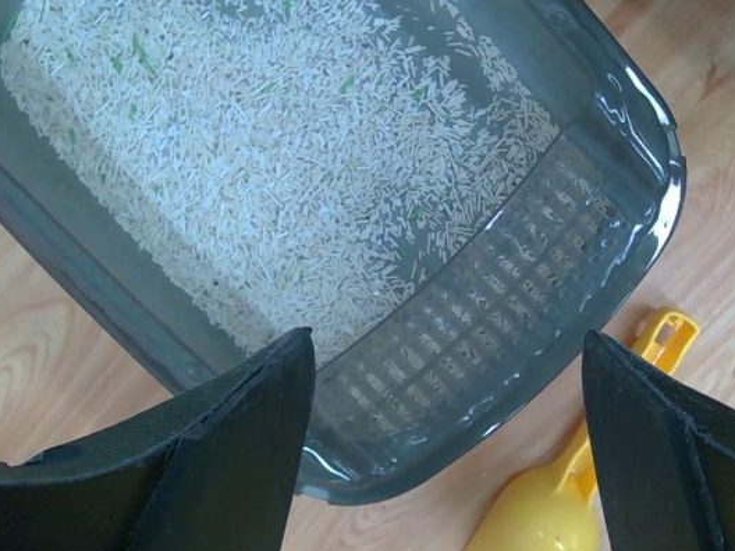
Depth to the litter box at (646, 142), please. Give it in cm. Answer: 25.4 cm
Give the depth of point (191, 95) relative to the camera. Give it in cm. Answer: 34.8 cm
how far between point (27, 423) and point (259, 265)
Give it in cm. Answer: 16.1 cm
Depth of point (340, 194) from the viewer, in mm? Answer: 342 mm
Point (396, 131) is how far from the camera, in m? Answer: 0.339 m
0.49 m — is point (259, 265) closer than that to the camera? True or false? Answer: true
